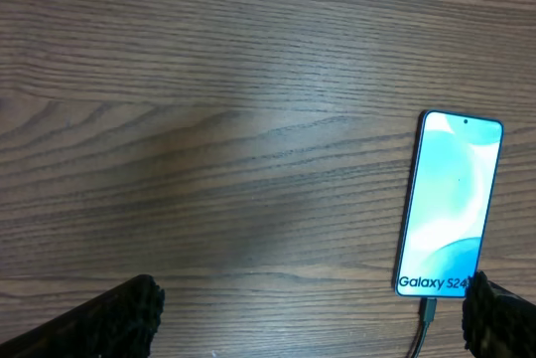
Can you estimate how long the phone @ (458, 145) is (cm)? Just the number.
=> 15.7
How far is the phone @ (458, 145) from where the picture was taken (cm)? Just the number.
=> 26.5
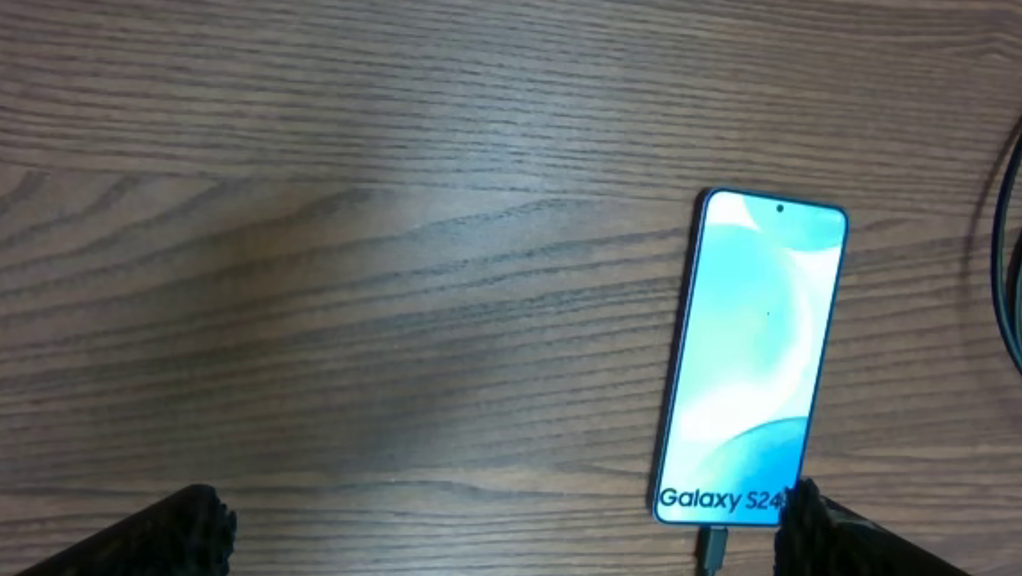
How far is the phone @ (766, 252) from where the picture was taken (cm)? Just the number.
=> 26.5
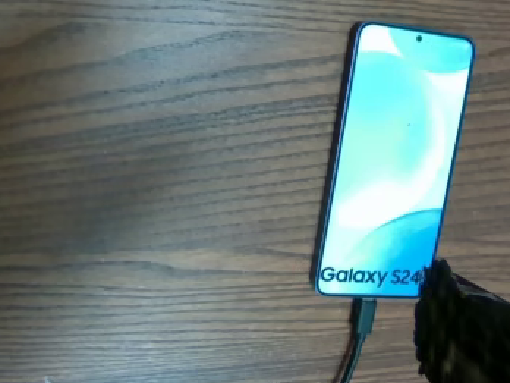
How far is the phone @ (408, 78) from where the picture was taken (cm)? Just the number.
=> 26.6
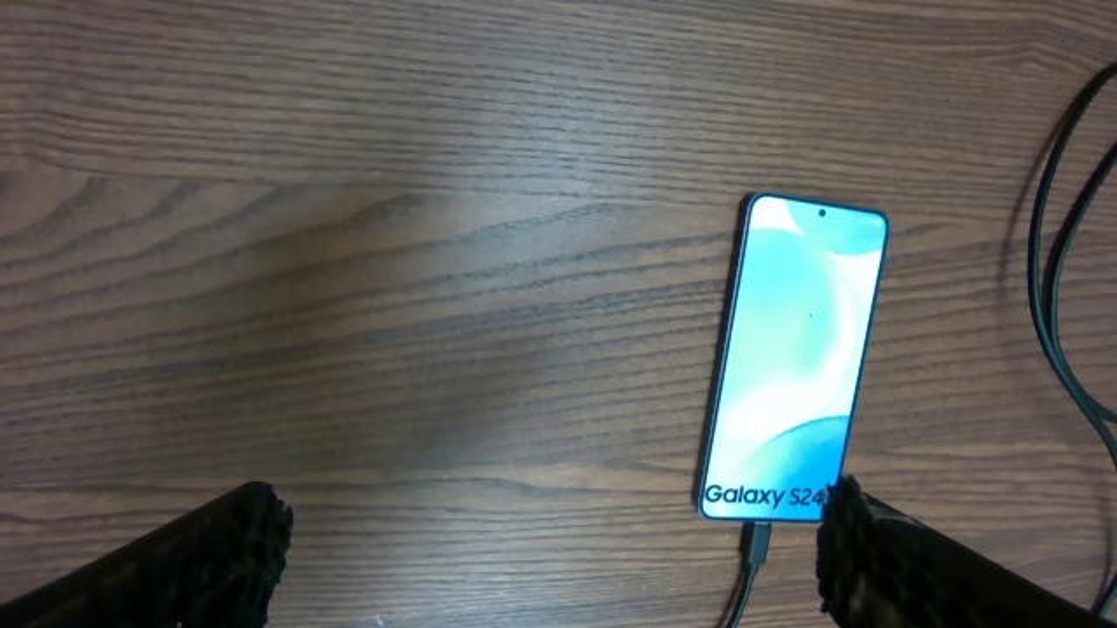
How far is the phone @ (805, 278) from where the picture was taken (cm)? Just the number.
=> 26.6
